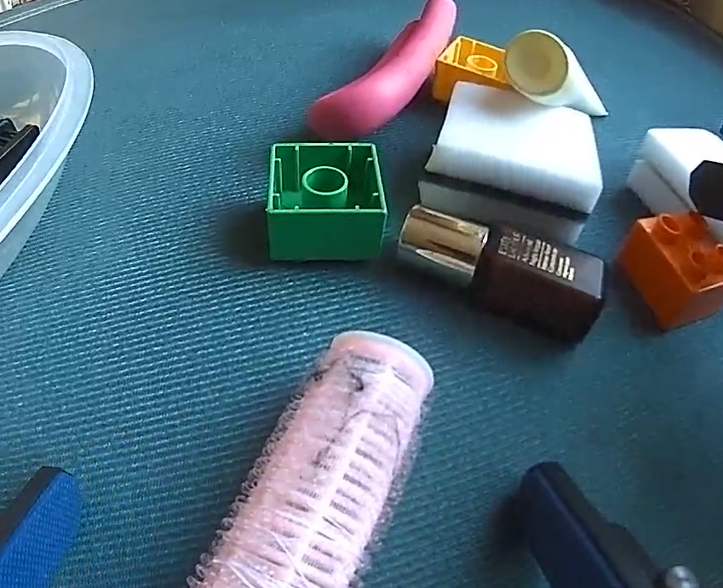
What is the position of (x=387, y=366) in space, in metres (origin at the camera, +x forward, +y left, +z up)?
(0.100, -0.005, -0.014)

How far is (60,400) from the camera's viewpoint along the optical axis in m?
0.117

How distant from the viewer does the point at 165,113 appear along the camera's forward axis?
0.667 ft

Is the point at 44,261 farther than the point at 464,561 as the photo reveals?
Yes

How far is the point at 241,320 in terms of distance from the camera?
13.6 cm

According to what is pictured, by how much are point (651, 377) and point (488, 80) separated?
125 millimetres

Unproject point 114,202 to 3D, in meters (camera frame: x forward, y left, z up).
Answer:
(0.165, 0.085, 0.033)

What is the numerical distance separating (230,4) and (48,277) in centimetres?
24.1

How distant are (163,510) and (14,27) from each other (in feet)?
1.314

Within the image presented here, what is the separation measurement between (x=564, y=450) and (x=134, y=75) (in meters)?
0.247

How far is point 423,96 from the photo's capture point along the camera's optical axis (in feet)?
0.702

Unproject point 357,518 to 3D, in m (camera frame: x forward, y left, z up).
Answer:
(0.085, 0.000, -0.039)

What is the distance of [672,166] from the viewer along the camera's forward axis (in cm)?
16.1

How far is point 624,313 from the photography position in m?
0.148

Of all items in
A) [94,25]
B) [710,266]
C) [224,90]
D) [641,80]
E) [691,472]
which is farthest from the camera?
[94,25]

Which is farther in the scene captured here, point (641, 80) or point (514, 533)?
point (641, 80)

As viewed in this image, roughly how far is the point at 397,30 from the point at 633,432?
0.786ft

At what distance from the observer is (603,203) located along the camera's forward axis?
0.590 feet

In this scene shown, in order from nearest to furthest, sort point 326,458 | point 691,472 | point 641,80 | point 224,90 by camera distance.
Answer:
point 326,458 → point 691,472 → point 224,90 → point 641,80

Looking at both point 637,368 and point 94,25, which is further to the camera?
point 94,25

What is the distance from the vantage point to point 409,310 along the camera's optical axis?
143 millimetres

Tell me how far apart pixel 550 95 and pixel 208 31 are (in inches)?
8.13

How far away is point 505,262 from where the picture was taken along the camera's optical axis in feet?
0.437
